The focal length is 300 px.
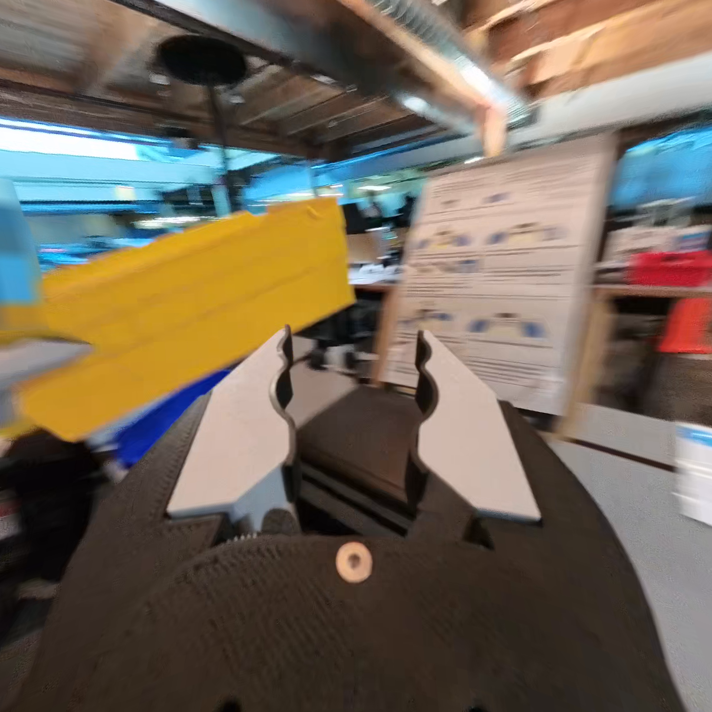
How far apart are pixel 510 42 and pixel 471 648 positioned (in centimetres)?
613.5

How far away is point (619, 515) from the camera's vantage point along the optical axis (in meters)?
0.457

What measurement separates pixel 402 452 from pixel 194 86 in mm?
6564

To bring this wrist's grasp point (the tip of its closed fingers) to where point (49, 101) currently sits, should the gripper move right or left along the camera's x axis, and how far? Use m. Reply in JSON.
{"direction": "left", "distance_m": 4.304}

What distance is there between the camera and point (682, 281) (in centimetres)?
133.4

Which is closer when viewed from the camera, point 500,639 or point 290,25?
point 500,639

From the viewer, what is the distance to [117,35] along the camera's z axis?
3.336 meters

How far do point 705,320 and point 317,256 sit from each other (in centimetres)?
340.9

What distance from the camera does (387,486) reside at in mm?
277

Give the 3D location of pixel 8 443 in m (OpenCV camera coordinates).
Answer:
(-0.949, 0.239, 0.815)

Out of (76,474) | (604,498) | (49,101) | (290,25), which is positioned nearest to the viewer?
(604,498)

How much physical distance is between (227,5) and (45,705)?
10.292ft

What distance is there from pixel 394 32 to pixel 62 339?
13.299ft

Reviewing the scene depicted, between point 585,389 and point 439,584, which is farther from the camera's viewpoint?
point 585,389

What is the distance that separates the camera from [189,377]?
0.827ft

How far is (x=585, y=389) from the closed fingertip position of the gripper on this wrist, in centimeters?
41.5

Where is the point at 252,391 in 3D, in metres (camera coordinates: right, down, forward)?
(-0.032, 0.011, 0.093)

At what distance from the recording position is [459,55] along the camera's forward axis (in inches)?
124.26

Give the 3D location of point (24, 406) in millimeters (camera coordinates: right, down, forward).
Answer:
(-221, 33, 199)

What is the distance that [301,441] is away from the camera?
0.346 metres

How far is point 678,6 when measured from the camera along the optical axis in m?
3.669

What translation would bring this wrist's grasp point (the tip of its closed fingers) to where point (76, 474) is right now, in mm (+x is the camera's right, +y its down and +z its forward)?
(-799, 353, 703)

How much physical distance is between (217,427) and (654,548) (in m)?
0.607

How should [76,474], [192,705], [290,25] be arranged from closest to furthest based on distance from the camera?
[192,705], [76,474], [290,25]

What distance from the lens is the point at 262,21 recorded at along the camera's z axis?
6.976 feet

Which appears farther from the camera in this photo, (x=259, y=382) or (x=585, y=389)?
(x=585, y=389)

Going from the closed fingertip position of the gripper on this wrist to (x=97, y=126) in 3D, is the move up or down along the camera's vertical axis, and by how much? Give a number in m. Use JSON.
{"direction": "up", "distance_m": 3.510}
